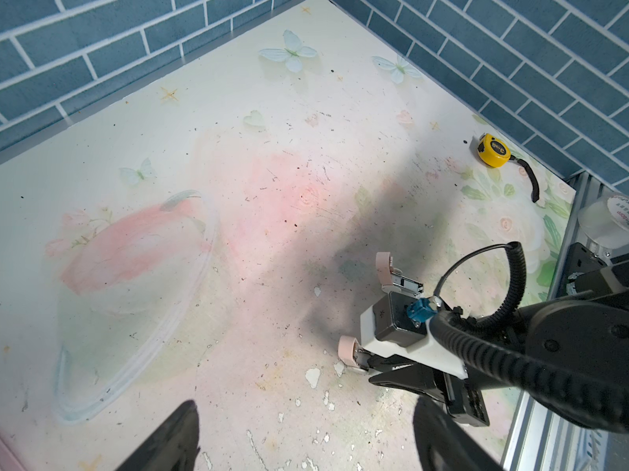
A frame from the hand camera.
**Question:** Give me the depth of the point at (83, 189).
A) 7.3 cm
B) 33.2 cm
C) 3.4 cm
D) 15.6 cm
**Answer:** B

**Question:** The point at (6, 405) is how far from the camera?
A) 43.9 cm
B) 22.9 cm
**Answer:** B

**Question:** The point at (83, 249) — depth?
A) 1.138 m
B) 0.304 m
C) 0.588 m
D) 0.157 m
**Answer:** B

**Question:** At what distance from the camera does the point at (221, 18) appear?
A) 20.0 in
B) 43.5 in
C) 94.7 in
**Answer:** A

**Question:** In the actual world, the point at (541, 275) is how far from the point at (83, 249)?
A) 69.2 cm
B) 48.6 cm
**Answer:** A

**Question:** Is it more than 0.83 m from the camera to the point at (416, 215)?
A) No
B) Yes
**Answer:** A

